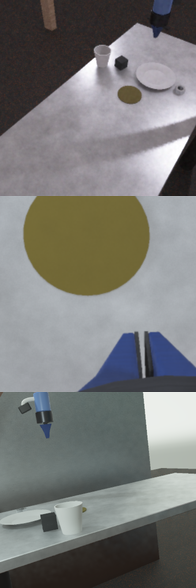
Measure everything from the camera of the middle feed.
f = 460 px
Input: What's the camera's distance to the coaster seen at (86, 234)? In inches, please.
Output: It's about 14.8 in away.
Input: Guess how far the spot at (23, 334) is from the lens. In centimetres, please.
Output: 41.5 cm.
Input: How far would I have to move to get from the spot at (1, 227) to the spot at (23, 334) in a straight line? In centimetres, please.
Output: Just about 9.8 cm.
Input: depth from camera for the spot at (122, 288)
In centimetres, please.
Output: Roughly 39.8 cm from the viewpoint.
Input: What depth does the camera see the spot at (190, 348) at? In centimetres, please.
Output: It's roughly 42.0 cm from the lens.
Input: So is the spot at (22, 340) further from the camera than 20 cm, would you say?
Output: yes
